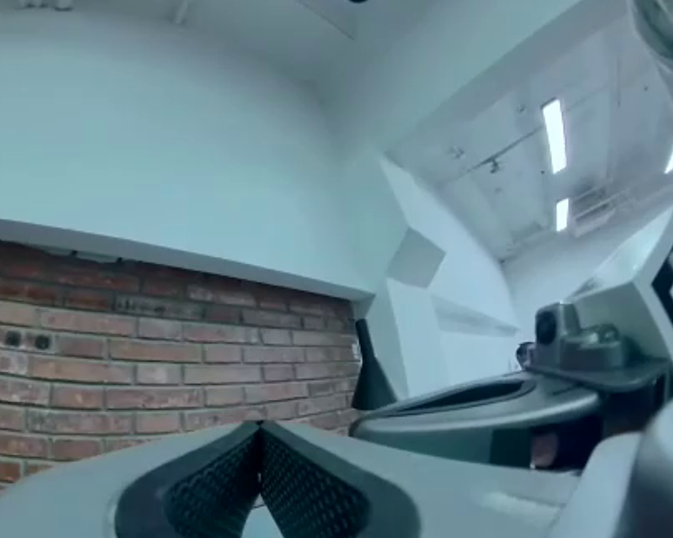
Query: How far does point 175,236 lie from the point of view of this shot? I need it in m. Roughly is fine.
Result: ~0.52 m
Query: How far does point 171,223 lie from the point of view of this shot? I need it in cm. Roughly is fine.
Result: ~52 cm
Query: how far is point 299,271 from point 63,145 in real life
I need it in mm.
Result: ~766 mm
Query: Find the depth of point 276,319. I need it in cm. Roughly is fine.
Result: ~80 cm
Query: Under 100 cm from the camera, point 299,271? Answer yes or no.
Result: Yes
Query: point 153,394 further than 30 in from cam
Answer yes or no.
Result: No
